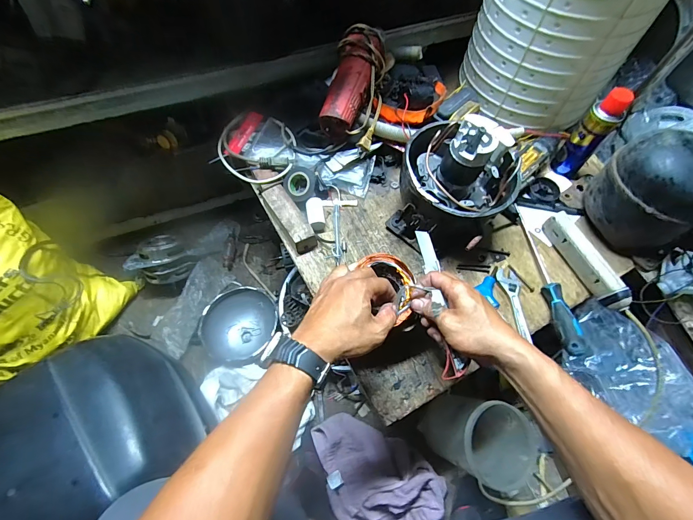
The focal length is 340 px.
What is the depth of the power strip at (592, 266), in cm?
55.8
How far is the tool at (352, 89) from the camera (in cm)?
60.6
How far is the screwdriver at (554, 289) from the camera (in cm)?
55.5
